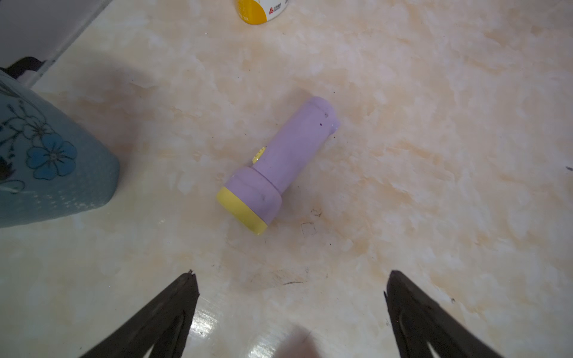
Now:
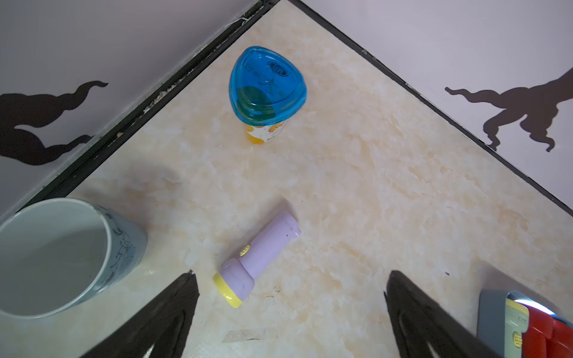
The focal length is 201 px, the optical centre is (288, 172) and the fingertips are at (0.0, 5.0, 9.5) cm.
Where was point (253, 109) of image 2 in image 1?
out of view
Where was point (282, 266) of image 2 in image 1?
[319, 181]
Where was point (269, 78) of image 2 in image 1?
out of view
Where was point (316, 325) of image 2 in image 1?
[382, 255]
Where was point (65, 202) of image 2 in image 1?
out of view
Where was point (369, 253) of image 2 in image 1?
[445, 152]
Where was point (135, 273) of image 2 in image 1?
[109, 209]
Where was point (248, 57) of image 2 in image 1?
out of view
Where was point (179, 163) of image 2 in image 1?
[151, 61]
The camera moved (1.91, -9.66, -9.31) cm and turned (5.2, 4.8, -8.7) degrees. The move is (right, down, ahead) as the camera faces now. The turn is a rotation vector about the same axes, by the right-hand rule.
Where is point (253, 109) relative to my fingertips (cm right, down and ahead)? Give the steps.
Same point in image 1: out of view, so can't triangulate
Depth by eye ≈ 22.9 cm
Right of the camera ≈ -4.0 cm
Down from the camera ≈ -6.7 cm
Offset = (right, down, depth) − fingertips = (-4.0, -6.7, 22.9) − (0.0, 5.0, 9.5) = (-4.0, -11.7, 13.4) cm
If I closed now, would that point be between the fingertips? no
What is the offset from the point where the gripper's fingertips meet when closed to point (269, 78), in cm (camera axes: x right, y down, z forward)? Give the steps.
Same point in image 1: out of view, so can't triangulate
Depth by eye ≈ 24.1 cm
Right of the camera ≈ -2.3 cm
Down from the camera ≈ -10.6 cm
Offset = (right, down, depth) − fingertips = (-2.3, -10.6, 24.1) − (0.0, 5.0, 9.5) = (-2.3, -15.6, 14.6) cm
If I closed now, would that point be between the fingertips? no
